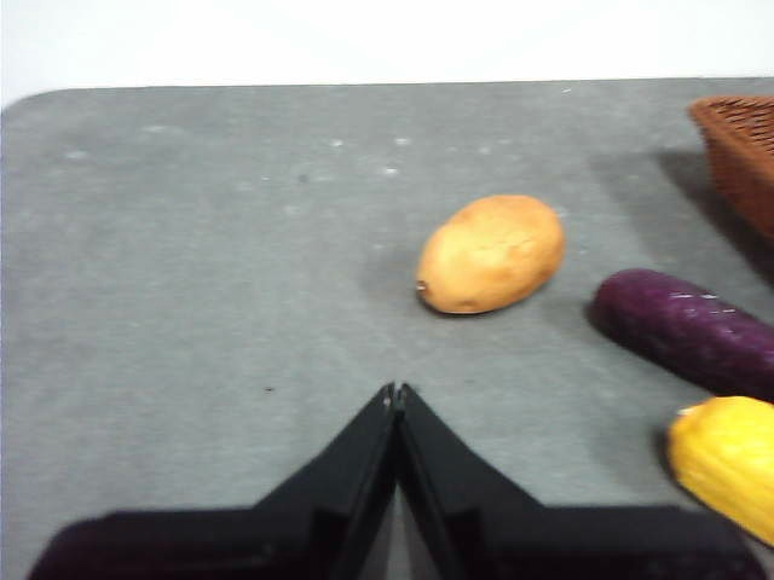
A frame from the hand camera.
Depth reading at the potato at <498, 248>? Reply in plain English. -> The camera is 291 mm from the potato at <498, 248>.
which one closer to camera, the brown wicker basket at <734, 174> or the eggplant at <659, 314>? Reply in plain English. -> That's the eggplant.
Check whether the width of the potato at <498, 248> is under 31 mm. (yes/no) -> no
